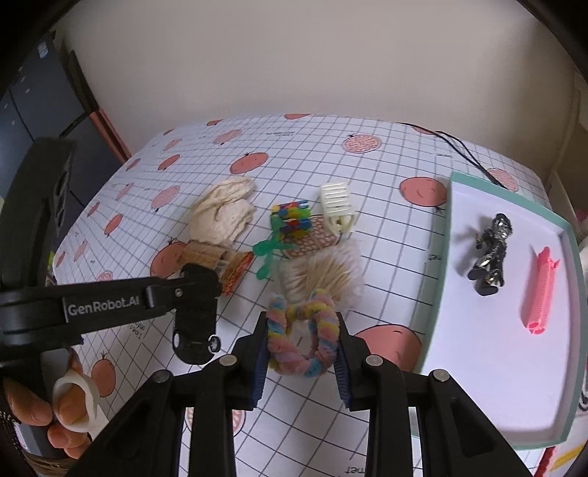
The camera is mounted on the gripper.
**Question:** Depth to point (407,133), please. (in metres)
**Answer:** 0.343 m

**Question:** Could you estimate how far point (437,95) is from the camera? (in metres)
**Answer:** 0.312 m

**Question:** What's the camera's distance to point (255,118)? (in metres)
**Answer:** 0.503 m

